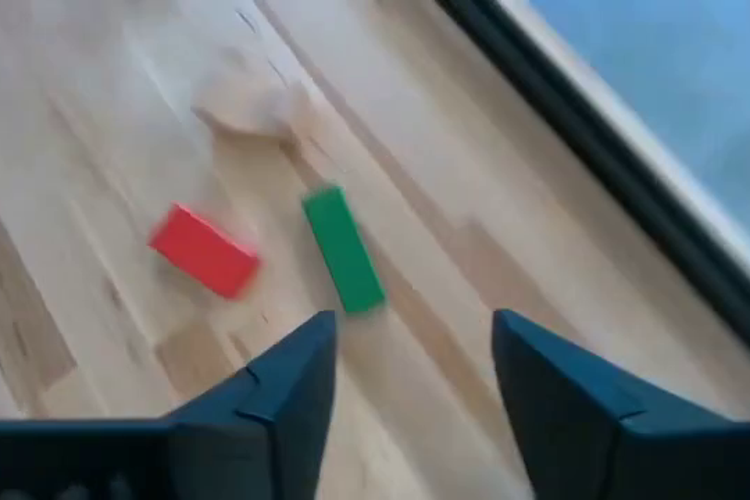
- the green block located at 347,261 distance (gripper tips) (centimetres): 15.4
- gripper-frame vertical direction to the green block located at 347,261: down
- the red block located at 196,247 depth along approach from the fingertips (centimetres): 15.7
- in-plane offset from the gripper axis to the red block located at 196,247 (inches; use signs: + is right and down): -4.7, 1.4
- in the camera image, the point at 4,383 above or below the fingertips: below
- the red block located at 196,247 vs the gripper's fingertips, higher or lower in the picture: higher
